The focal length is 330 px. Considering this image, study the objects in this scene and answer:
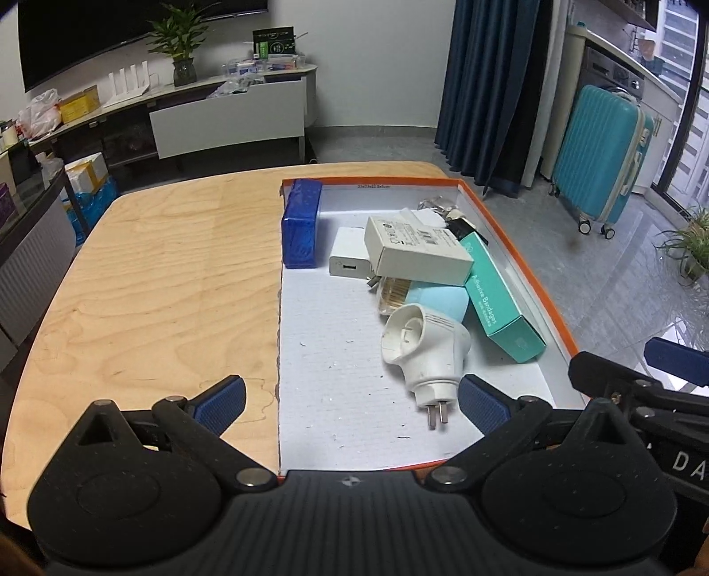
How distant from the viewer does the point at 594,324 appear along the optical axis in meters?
0.786

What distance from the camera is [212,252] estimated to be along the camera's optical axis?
1.083ft

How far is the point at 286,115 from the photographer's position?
1063mm

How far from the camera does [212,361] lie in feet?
0.776

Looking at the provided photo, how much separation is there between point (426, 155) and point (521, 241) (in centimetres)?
73.5

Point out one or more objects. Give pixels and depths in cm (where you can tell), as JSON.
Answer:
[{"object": "white charger", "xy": [348, 259], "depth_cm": 29.8}, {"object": "teal bandage box", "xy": [501, 306]}, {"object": "white plug adapter", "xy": [423, 350]}, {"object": "orange-rimmed white tray", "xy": [519, 264]}, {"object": "teal suitcase", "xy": [603, 155], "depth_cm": 91.3}, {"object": "white carton", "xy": [417, 251]}]

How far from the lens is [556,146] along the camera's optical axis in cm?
129.0

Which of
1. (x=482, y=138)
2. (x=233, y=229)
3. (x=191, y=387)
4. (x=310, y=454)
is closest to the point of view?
(x=310, y=454)

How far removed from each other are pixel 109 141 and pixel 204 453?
1550 mm

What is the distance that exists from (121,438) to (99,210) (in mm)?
1358

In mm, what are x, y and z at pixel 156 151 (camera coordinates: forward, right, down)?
(1093, -816, -635)

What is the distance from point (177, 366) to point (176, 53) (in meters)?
1.384

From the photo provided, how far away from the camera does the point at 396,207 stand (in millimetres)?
401

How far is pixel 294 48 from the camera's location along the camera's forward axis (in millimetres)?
1126

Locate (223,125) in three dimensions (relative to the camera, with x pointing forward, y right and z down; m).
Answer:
(1.023, -0.474, -0.656)

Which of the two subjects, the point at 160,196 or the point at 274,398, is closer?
the point at 274,398

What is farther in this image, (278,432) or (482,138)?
(482,138)

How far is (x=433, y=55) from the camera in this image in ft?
4.280
